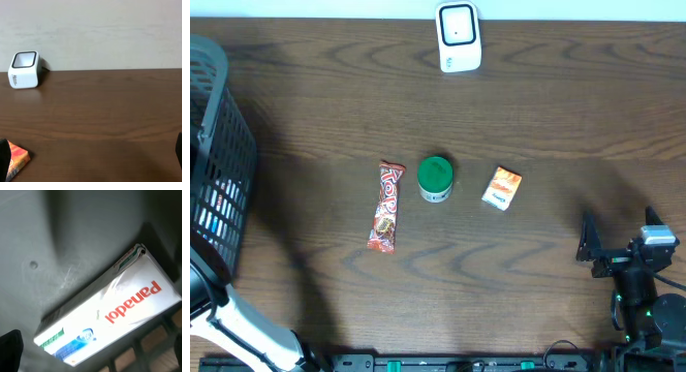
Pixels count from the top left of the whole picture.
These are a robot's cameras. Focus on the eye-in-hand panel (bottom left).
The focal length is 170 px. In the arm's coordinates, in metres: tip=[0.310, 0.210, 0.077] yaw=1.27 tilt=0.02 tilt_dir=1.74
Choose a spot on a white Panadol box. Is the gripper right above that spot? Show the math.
White Panadol box: at (111, 311)
Where the gripper would land: (95, 304)
Error right in the picture: about 0.013 m
Error up in the picture: about -0.007 m
Picture right, in the arm's axes = (cos(yaw), sin(yaw)) = (cos(1.27), sin(1.27)) = (0.296, 0.955)
Picture up, in the arm's axes = (-sin(yaw), cos(yaw)) = (-0.955, 0.296)
Move = error right * picture right + error up * picture up = 0.013 * (0.296, 0.955) + (-0.007) * (-0.955, 0.296) = (0.011, 0.010) m
New position = tip + move = (0.310, 0.210) + (0.011, 0.010) = (0.321, 0.220) m
Distance to move = sqrt(0.011^2 + 0.010^2) = 0.015 m
Lined up (within 0.02 m)? 0.015 < 0.02, so yes
